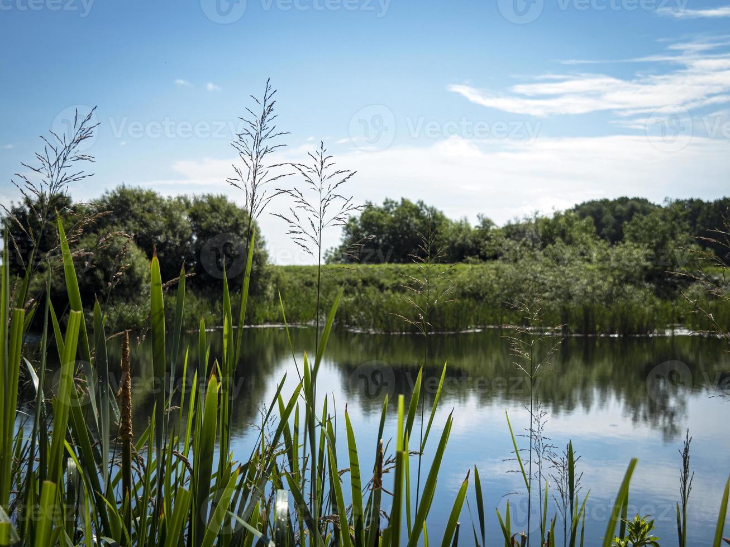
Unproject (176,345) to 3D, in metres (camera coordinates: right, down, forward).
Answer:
(-0.31, 0.12, 0.98)

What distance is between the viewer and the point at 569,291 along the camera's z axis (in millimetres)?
12805

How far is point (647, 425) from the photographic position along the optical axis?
17.8 feet

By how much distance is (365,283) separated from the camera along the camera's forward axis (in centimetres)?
1577

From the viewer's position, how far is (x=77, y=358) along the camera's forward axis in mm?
4453

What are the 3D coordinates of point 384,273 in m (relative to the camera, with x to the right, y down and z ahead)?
(0.53, -0.01, 16.22)

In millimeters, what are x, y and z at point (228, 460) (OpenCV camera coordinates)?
(-298, 408, 1299)

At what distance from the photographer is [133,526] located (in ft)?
4.22

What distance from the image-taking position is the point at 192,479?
100cm

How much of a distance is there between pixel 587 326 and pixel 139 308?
7781 millimetres

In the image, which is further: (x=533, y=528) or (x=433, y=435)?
(x=433, y=435)

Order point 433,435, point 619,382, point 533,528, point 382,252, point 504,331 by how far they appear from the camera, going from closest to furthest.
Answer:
point 533,528 → point 433,435 → point 619,382 → point 504,331 → point 382,252

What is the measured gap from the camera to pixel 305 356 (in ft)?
3.57

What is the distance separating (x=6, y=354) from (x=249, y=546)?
671 mm

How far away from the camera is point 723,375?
7.21 meters

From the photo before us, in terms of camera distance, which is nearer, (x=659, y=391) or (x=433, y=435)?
(x=433, y=435)

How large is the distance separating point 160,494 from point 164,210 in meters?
13.1

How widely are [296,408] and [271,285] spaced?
12.9m

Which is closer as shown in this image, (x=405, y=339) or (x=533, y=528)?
(x=533, y=528)

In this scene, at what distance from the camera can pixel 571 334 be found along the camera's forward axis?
10.9m

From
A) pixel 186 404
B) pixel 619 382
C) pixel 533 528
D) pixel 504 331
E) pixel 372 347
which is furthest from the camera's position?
pixel 504 331

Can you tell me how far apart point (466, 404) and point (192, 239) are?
380 inches

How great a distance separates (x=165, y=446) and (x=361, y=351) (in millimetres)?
8105
